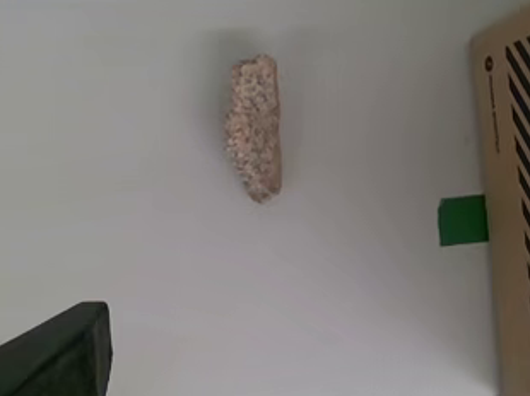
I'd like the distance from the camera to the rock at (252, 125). 314 mm
